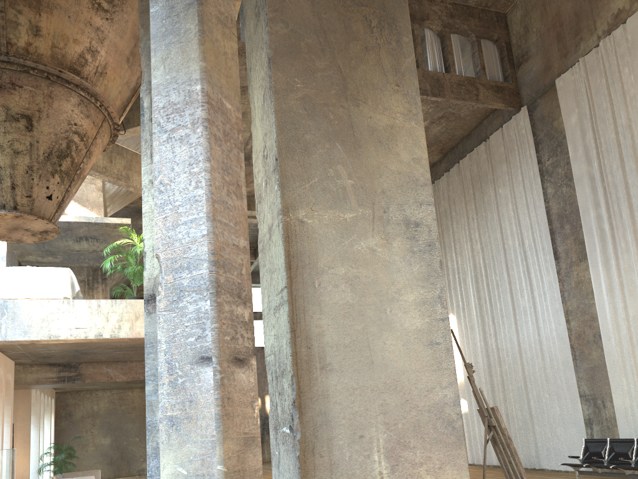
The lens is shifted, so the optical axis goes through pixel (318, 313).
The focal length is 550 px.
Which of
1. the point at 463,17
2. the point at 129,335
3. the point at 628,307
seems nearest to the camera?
the point at 129,335

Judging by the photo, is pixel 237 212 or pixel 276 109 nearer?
pixel 237 212

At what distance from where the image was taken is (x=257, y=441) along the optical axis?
7.94 ft

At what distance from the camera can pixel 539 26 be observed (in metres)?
13.1

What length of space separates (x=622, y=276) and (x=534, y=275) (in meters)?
2.44

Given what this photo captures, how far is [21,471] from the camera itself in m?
16.7

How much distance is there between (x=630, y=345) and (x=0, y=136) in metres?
10.7

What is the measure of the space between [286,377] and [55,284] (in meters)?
8.50

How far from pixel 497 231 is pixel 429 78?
424 cm

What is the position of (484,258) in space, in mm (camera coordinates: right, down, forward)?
(4512, -1501, 14933)

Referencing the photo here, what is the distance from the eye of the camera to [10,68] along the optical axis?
16.0ft

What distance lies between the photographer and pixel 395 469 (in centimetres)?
322

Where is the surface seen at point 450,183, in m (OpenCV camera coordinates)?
(3.94, -3.92, 16.45)

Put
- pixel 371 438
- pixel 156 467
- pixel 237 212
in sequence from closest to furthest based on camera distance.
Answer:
pixel 237 212, pixel 371 438, pixel 156 467

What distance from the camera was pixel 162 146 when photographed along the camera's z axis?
2558mm

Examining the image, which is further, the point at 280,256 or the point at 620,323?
the point at 620,323

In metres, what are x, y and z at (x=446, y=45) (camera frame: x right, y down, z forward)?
(3.11, -6.53, 13.36)

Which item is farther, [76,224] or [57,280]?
[76,224]

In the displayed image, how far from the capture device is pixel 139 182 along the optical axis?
9337 millimetres

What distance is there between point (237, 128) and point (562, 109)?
11677mm

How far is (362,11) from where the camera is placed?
388 cm

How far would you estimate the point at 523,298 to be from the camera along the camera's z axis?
13468 millimetres

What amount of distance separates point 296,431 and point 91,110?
418 centimetres
